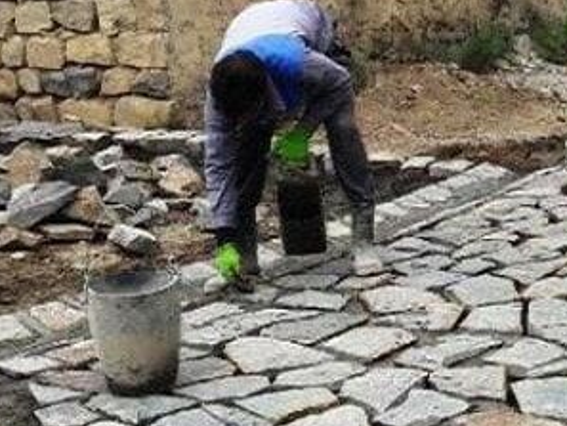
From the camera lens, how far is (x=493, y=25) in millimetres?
11703

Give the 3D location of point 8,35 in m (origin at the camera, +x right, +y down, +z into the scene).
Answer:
(-1.82, -1.18, 8.03)

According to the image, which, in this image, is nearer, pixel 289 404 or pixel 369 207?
pixel 289 404

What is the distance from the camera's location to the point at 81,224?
6.25 metres

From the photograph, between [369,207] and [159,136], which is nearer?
[369,207]

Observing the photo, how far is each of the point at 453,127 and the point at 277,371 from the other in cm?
527

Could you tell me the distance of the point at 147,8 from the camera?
24.3ft

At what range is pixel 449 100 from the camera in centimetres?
968

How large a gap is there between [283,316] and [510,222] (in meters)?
1.80

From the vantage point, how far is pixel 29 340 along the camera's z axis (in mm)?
4712

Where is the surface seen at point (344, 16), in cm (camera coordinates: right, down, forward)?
(48, -154, 930)

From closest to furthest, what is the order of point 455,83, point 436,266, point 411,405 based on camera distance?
point 411,405, point 436,266, point 455,83

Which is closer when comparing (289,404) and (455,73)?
(289,404)

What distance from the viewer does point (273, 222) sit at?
254 inches

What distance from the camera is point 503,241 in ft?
18.8

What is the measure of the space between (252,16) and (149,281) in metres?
1.69

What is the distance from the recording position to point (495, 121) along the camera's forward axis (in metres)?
9.37

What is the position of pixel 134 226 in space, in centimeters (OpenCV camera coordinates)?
(-79, 7, 634)

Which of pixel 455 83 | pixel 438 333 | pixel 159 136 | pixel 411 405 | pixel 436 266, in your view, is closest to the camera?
pixel 411 405

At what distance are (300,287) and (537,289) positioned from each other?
1.06 meters

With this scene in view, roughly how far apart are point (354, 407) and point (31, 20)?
492cm

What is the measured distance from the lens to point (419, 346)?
4.33 m

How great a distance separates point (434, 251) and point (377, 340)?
1.35 m
